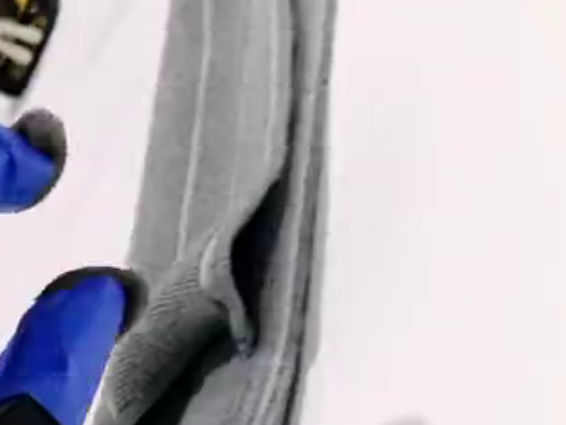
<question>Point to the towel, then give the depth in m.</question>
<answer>column 253, row 114, 0.25m</answer>
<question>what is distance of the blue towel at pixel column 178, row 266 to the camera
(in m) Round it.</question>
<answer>I'd need a view that shows the blue towel, and this one doesn't.</answer>
